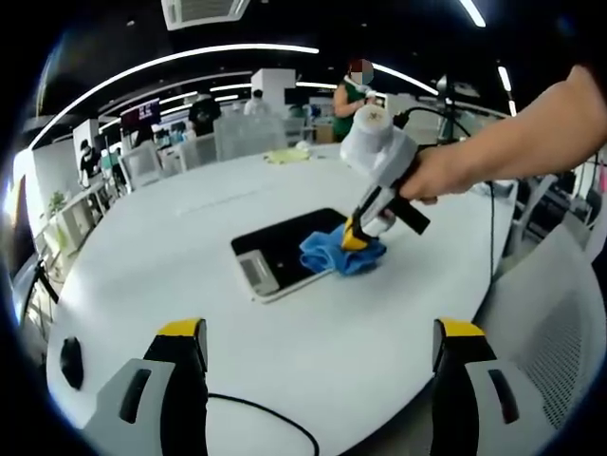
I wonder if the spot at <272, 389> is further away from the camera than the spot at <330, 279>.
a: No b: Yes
a
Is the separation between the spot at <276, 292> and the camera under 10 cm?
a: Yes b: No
b
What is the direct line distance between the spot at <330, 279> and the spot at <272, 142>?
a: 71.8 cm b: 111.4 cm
b
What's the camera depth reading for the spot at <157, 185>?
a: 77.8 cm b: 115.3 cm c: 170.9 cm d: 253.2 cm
a
